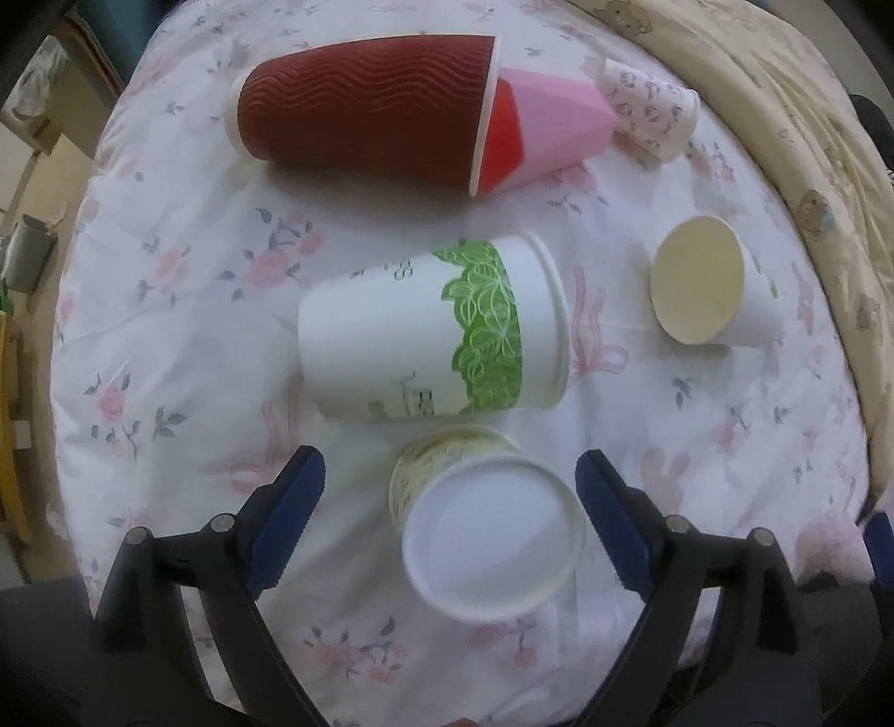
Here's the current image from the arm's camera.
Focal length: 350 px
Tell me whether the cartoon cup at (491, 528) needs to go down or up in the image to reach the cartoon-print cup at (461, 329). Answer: up
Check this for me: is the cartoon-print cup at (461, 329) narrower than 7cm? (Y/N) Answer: Y
